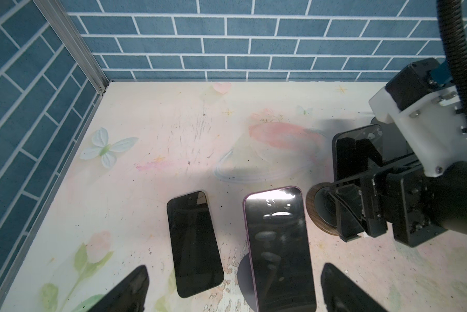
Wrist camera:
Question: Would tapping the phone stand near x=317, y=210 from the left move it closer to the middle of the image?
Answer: No.

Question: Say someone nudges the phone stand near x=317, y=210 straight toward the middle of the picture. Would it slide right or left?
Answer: Left.

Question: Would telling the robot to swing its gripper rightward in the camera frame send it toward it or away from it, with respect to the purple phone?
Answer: Toward it.

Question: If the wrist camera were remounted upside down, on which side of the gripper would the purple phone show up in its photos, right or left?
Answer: Left.

